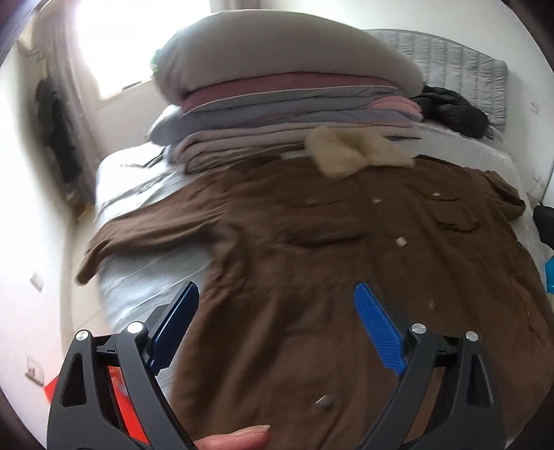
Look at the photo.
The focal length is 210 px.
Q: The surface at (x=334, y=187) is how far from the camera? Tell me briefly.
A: About 42.5 cm.
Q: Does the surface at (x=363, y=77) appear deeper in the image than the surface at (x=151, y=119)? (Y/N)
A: N
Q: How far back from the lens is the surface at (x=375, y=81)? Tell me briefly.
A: Close to 54.5 cm.
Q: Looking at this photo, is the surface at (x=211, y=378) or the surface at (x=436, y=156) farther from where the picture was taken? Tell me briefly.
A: Looks like the surface at (x=436, y=156).
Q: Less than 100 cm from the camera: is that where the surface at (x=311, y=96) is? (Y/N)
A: Y
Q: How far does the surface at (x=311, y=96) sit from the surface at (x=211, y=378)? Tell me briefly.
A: About 69.3 cm apart.
